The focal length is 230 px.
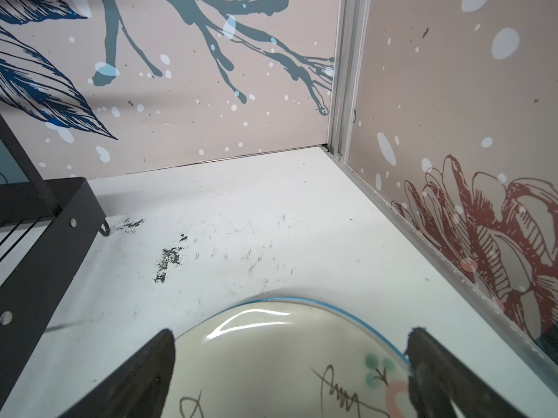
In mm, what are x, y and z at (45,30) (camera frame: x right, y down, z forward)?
(-322, -233, 342)

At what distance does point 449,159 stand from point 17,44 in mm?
596

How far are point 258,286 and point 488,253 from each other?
265mm

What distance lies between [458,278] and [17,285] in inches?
17.09

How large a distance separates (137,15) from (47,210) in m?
0.297

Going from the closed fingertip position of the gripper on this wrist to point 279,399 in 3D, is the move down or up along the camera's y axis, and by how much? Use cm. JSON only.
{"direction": "down", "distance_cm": 6.9}

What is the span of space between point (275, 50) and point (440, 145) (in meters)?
0.315

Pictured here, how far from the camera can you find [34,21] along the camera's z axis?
1.096 ft

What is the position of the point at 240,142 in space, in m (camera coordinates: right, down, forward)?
(-0.079, -0.131, 0.493)

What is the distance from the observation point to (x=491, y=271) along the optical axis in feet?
0.849

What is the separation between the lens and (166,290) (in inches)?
9.69

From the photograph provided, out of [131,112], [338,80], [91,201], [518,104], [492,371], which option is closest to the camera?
[492,371]

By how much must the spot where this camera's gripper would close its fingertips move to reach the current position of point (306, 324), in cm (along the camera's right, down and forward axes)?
(1.8, 3.7, 9.4)

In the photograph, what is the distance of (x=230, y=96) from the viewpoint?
443mm

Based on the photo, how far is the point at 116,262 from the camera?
0.276 meters

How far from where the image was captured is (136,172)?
46.5cm

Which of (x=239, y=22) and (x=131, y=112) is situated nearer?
(x=239, y=22)

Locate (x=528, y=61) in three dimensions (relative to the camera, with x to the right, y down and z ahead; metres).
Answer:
(0.214, -0.119, 0.186)

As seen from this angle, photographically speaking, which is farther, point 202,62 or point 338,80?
point 338,80

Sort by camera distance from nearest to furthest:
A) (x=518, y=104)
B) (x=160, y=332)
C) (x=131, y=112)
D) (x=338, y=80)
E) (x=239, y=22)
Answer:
(x=160, y=332)
(x=518, y=104)
(x=239, y=22)
(x=131, y=112)
(x=338, y=80)

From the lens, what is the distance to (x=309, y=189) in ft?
1.231

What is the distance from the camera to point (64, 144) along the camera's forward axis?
41.6cm

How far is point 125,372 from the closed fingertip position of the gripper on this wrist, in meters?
0.055

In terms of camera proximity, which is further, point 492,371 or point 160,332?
point 492,371

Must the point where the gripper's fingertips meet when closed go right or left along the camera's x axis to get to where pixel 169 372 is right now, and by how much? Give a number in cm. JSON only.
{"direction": "left", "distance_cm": 4.6}

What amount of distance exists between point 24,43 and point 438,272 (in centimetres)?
60.6

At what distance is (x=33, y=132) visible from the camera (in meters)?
0.397
